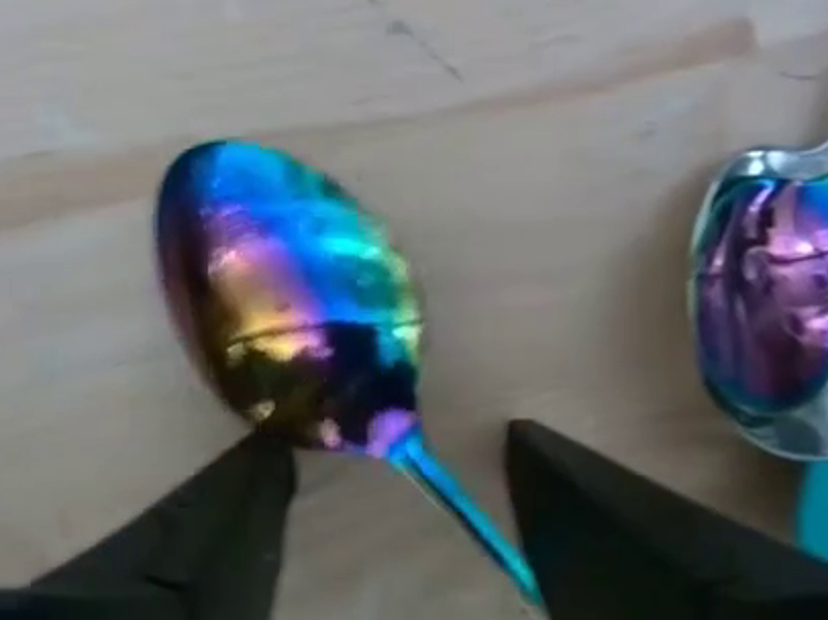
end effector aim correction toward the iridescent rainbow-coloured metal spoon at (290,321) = Left by 15 millimeters, up by 26 millimeters.
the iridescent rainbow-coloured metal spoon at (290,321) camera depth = 89 millimeters.
